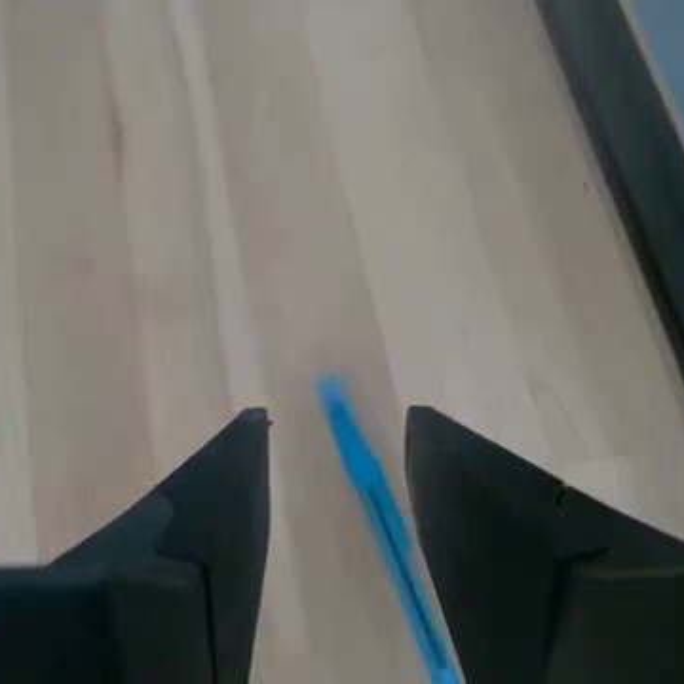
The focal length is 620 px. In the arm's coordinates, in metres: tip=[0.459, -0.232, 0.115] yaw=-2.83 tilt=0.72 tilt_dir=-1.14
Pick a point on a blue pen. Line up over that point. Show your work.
Blue pen: pixel (361, 464)
Going straight down, the gripper lands at: (340, 508)
Gap right in the image ≈ 0.009 m
Gap up in the image ≈ 0.015 m
Image right, in the arm's axes = (cos(yaw), sin(yaw)) = (cos(-2.83), sin(-2.83)) = (-0.952, -0.307)
Image up, in the arm's axes = (-sin(yaw), cos(yaw)) = (0.307, -0.952)
Move = gap right × image right + gap up × image up = 0.009 × (-0.952, -0.307) + 0.015 × (0.307, -0.952) = (-0.004, -0.017) m
Target = tip + move = (0.459, -0.232) + (-0.004, -0.017) = (0.455, -0.249) m
Distance to move = √((-0.004)² + (-0.017)²) = 0.017 m
Lined up before the move (within 0.02 m)? 0.017 < 0.02, so yes
